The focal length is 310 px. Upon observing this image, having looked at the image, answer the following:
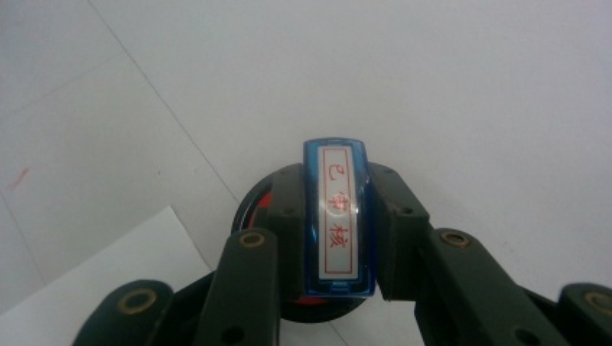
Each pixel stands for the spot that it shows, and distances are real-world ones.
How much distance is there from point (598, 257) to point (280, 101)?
17.2 centimetres

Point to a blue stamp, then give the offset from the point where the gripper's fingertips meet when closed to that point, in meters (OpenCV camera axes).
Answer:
(339, 216), offset (0.001, 0.006, -0.025)

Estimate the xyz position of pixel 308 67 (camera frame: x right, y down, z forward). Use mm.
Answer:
(2, -62, 183)

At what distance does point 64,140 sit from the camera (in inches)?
6.60

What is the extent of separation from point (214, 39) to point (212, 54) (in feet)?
0.036

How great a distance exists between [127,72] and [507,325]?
20.8 centimetres

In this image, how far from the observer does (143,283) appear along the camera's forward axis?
6.2 cm

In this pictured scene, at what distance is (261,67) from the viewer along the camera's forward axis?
18.3 cm

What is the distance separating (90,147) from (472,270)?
184 mm

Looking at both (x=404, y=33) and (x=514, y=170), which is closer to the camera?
(x=514, y=170)

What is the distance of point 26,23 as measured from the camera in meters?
0.195

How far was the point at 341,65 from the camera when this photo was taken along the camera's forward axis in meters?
0.184

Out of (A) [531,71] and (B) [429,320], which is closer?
(B) [429,320]

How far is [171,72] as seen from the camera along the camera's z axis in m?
0.182

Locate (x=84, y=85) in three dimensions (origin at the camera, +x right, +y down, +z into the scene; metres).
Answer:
(-0.127, -0.050, 0.179)

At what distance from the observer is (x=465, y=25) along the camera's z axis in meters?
0.194

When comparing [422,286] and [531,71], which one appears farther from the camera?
[531,71]

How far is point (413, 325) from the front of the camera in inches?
5.34
